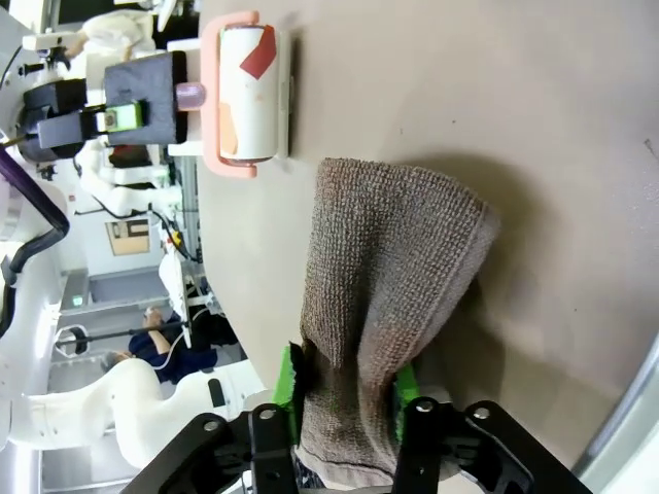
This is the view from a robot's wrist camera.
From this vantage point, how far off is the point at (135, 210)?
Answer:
1.884 m
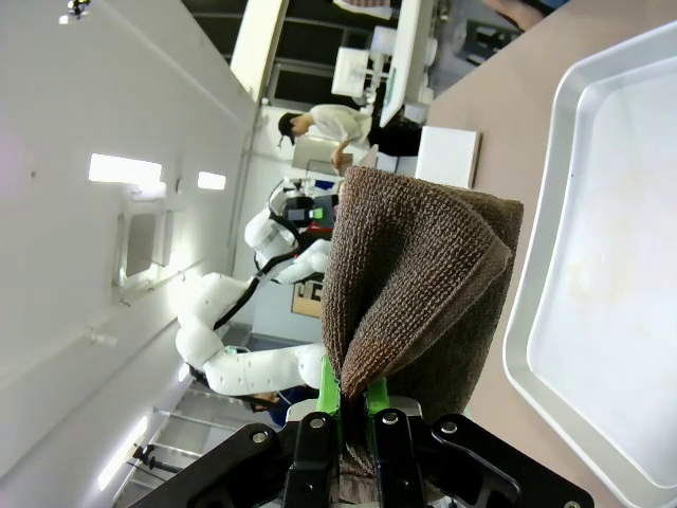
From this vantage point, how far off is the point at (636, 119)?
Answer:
0.256 m
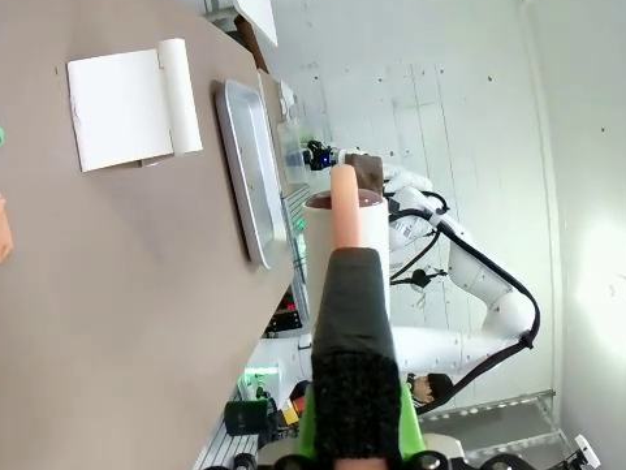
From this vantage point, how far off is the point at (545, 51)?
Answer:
3.123 m
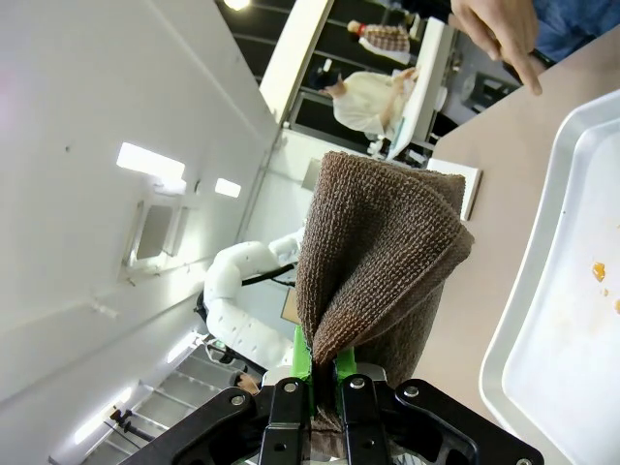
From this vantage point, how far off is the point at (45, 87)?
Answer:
1.307 m
